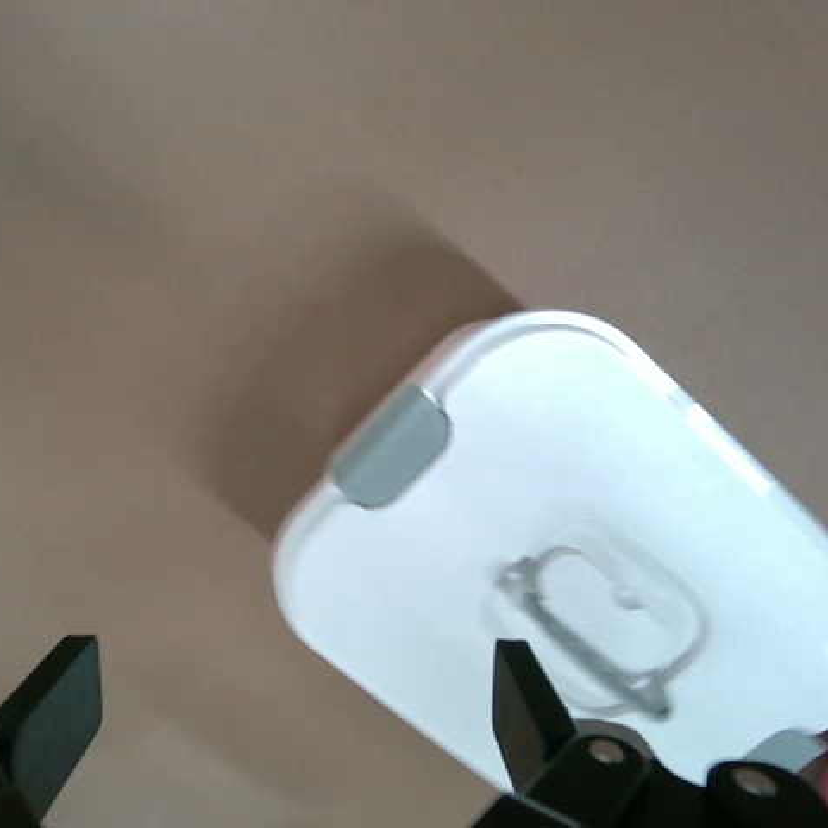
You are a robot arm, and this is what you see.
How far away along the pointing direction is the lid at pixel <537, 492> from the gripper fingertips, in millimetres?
It's 182 mm.

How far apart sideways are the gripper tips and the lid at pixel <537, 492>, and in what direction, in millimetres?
Close to 113 mm to the right.

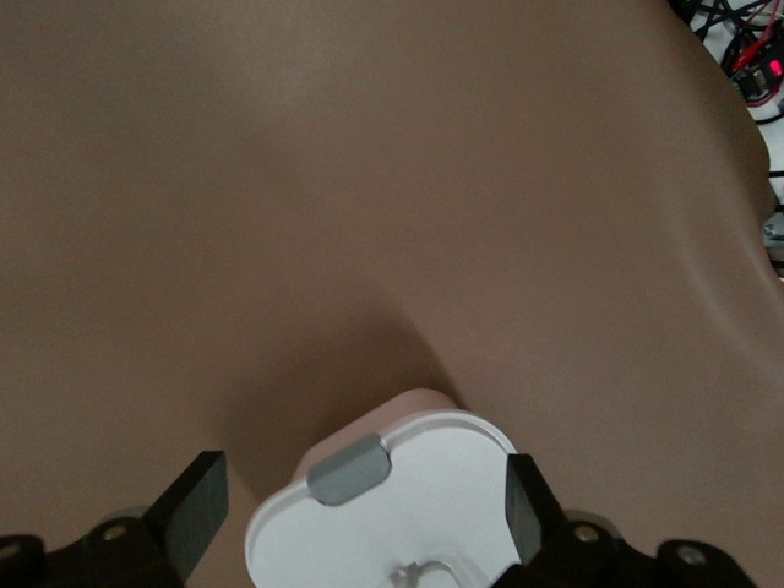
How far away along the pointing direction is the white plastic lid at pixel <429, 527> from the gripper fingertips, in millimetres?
It's 203 mm.

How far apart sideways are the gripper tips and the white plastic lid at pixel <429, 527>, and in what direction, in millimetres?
Close to 37 mm to the right.

